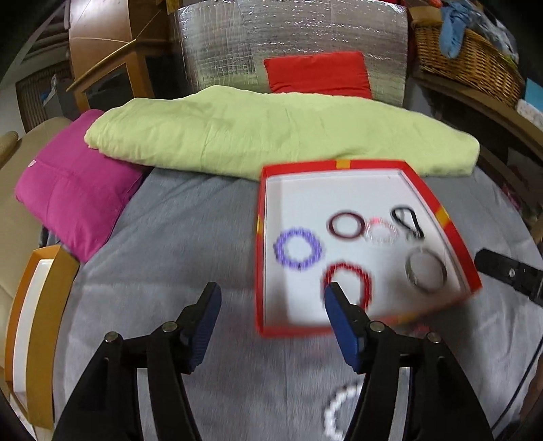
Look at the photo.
(1) What's the range from the camera to point [296, 90]? Don't use digits.
Solution: six hundred fifty-nine millimetres
(2) how far away is point [163, 138] from the camera in this shot
Don't use digits.
Solution: two hundred ninety-six millimetres
(3) Give me the depth of point [163, 313]. Don't use digits.
Solution: two hundred four millimetres
(4) Of point [344, 162] and point [115, 303], is the latter farther from the camera? Reply YES or NO.
Solution: NO
(5) what is distance of point [302, 246] to the camera
Don't use digits.
Solution: two hundred forty-six millimetres
(6) Is point [168, 272] more than 400 millimetres from where the picture was taken? Reply YES or NO.
Solution: NO
